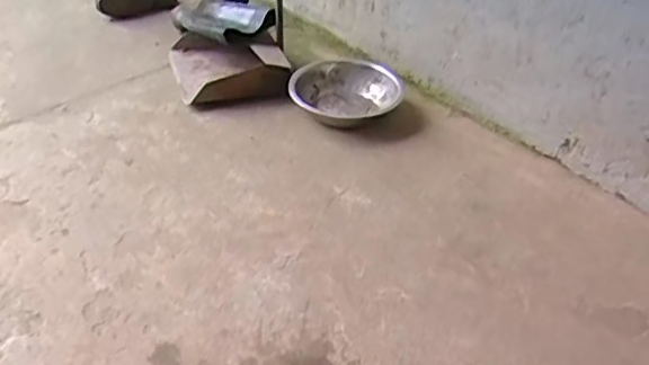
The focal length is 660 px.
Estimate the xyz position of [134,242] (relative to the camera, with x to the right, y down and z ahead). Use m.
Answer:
(-0.342, 0.109, 1.182)

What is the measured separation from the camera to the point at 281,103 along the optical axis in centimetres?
152.6

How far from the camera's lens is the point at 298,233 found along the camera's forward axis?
1207 mm

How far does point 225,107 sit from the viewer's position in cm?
155.2

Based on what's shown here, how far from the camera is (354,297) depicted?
1102 mm

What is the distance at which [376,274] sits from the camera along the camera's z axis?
1153 mm

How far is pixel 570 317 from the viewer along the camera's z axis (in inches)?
43.92

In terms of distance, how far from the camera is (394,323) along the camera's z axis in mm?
1050

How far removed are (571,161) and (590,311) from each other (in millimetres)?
452

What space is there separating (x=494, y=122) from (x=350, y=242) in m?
0.597

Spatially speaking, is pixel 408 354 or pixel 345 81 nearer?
pixel 408 354

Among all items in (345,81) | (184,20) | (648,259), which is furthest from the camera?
(184,20)

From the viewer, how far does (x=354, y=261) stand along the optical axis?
3.870ft

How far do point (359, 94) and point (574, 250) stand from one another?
2.145ft

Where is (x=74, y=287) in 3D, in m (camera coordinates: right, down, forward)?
(-0.413, 0.174, 1.086)

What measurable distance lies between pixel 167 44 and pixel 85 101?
13.55 inches

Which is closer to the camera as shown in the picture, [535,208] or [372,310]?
[372,310]

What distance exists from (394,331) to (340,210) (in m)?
0.333

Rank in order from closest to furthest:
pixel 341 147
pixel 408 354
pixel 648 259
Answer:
pixel 408 354 < pixel 648 259 < pixel 341 147

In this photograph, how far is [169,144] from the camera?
1439 millimetres

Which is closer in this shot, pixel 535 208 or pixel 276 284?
pixel 276 284

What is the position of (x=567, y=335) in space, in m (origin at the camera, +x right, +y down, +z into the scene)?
(0.399, 0.251, 1.079)

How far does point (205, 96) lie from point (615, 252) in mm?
953
